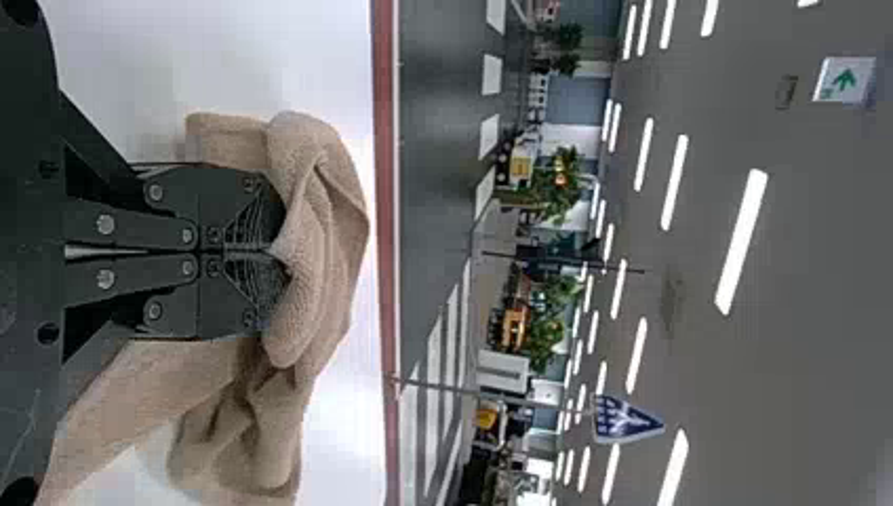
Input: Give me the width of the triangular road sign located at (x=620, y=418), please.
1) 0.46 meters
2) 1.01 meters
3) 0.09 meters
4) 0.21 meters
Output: 1
